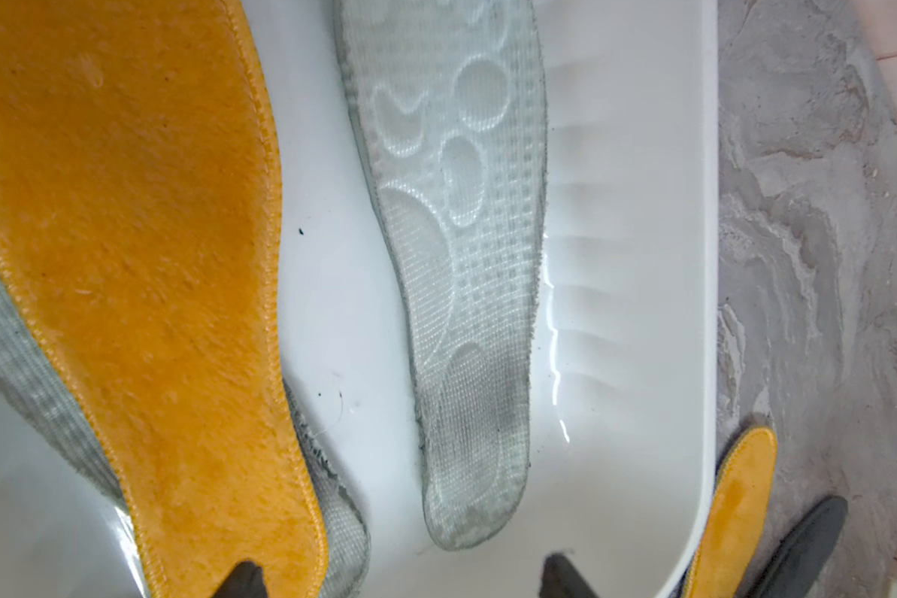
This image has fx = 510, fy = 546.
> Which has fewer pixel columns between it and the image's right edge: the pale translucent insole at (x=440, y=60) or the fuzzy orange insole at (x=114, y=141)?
the pale translucent insole
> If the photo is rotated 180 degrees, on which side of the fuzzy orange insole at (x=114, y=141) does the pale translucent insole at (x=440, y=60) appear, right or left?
left
